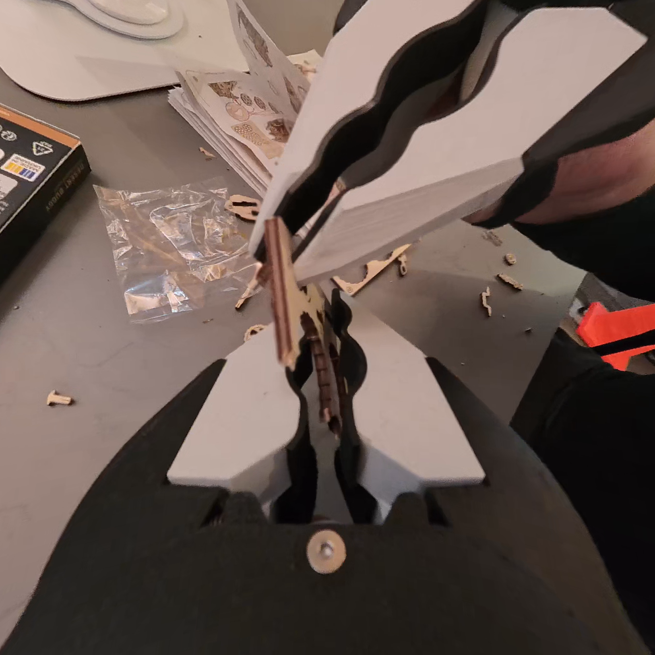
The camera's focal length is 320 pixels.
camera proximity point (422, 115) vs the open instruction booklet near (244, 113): point (422, 115)
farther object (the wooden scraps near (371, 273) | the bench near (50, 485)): wooden scraps
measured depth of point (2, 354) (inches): 6.3
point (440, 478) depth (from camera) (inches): 2.5
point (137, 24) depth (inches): 10.2
